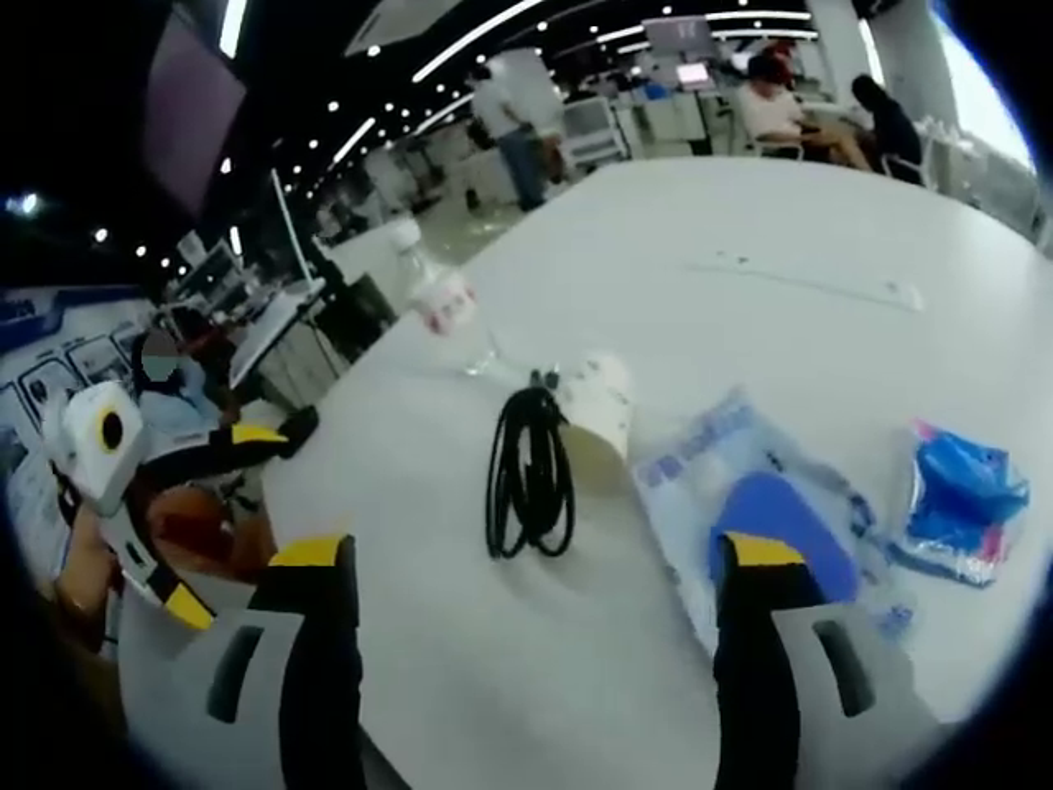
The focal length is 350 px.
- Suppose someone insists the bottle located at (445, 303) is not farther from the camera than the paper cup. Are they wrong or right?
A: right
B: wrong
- B
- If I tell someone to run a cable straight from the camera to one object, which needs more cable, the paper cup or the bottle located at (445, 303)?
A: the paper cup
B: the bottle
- B
